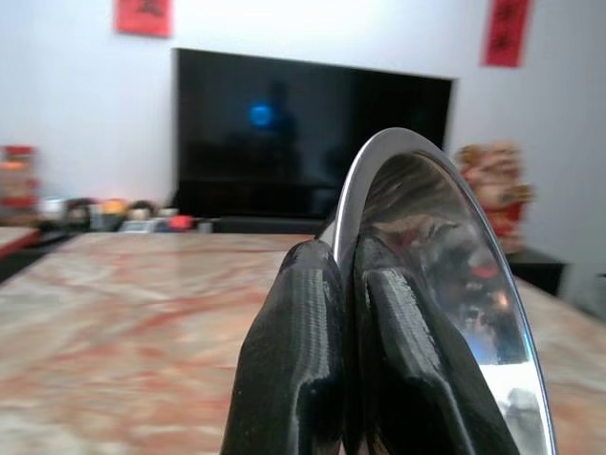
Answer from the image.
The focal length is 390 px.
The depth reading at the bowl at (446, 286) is 20 centimeters.
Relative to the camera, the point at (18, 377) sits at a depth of 36 centimeters.
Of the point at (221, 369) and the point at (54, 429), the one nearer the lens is the point at (54, 429).
